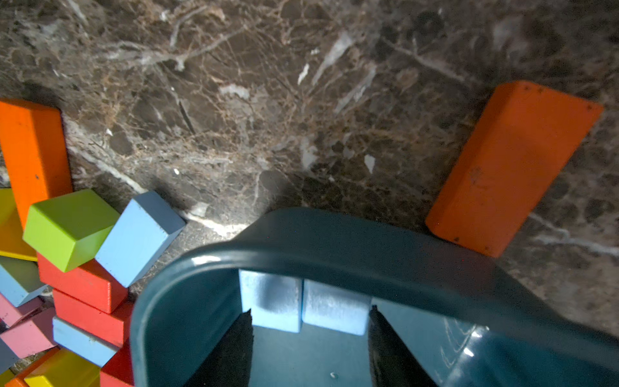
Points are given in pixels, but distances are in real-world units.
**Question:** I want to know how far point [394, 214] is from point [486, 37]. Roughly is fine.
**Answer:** 3 inches

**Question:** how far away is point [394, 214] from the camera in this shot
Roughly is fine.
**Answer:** 4 inches

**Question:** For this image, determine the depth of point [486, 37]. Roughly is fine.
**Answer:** 3 inches

